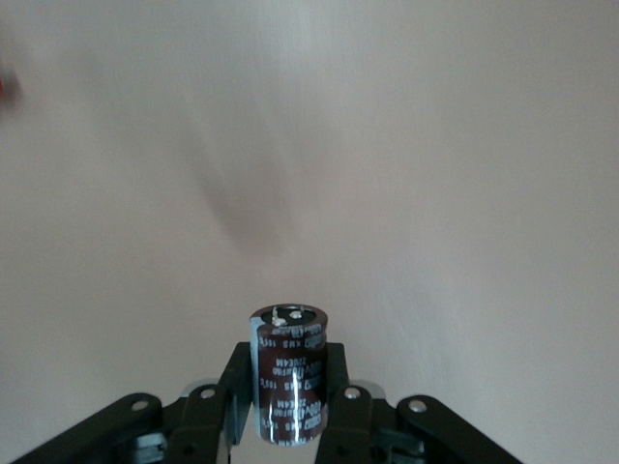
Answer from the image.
Distance from camera to the spot at <250, 179> minus distance to the dark electrolytic capacitor near <287, 372>: what is it? Roughly is fine. Answer: Just about 10 cm.
please estimate depth for the spot at <16, 273>
Roughly is fine. Answer: The camera is 25 cm from the spot at <16, 273>.
Say the depth of the spot at <44, 30>. Roughly is fine. Answer: Approximately 22 cm.
Looking at this photo, what's the depth of the spot at <294, 99>? Roughly is fine. Answer: About 22 cm.
What's the range from the camera to the spot at <339, 133>? Roughly is fine. Answer: 23 cm or so.
Please tell me the depth of the spot at <232, 43> as seen from the camera. Roughly is fine. Answer: Estimated at 22 cm.
In this picture, how far from the camera is the spot at <5, 180>? Roughly is fine. Answer: It's roughly 24 cm from the lens.
